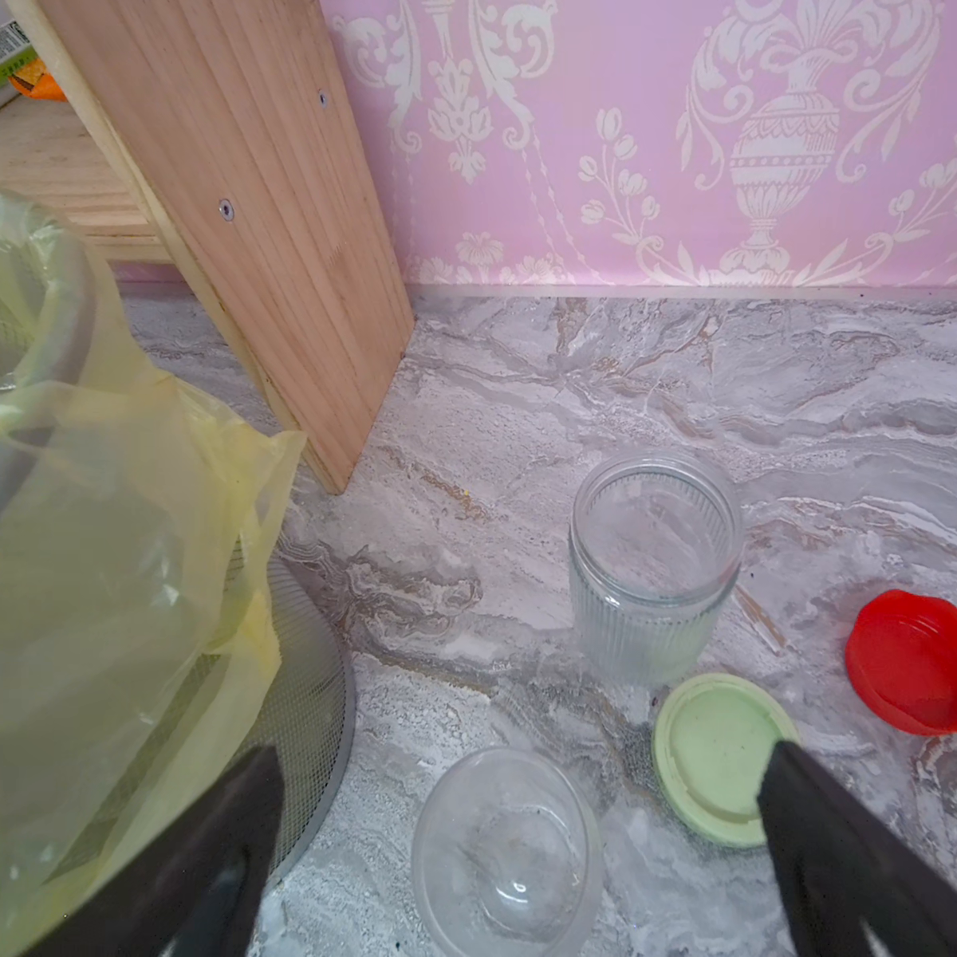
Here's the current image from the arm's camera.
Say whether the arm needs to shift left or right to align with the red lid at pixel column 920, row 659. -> right
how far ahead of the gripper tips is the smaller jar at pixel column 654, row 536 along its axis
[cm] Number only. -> 14
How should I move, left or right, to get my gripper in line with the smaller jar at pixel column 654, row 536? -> right
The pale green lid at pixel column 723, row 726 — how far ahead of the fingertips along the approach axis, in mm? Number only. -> 152
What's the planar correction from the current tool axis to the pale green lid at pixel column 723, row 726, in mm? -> right by 118; down by 171
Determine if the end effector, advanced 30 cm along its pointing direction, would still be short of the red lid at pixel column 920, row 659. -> nope
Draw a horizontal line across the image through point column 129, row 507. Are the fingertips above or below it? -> below
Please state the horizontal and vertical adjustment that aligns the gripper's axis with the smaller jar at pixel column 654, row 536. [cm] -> right by 6; down by 5
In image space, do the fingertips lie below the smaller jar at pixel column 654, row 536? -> yep
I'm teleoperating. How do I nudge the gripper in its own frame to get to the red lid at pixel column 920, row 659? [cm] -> right by 24; down by 15; forward by 17
